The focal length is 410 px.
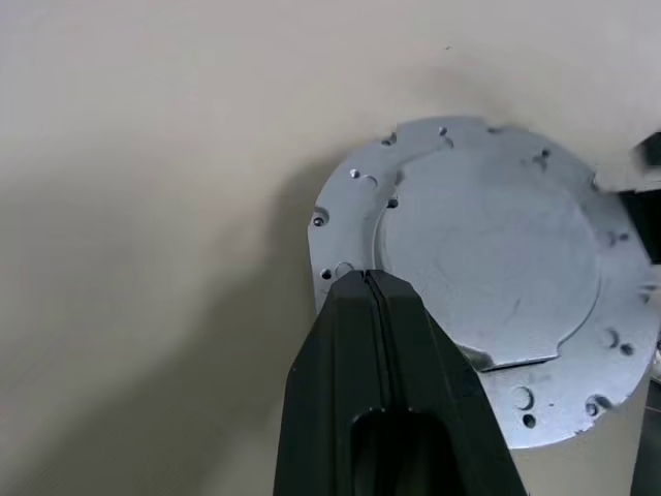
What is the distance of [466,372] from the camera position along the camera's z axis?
0.208 ft

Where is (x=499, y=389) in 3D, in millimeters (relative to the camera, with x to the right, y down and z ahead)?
(41, 34, 99)

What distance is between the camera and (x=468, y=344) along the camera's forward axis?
0.102 metres

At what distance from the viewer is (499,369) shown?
0.101 meters

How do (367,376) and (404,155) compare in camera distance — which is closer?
(367,376)

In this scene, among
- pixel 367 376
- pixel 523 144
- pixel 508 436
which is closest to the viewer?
pixel 367 376

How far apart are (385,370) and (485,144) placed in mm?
95

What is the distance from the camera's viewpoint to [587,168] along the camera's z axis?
13.0cm

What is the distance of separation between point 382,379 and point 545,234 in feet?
0.267

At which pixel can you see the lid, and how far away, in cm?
[485,257], 11.1 cm

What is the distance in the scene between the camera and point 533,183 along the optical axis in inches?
4.88

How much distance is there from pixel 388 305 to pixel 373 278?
0.017m

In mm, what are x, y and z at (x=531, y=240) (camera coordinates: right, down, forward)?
(57, -3, 115)

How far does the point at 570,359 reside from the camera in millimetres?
104

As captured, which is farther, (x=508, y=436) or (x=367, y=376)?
(x=508, y=436)

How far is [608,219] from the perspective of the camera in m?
0.122

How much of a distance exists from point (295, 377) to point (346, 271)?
0.153 ft

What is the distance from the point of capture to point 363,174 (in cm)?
12.3
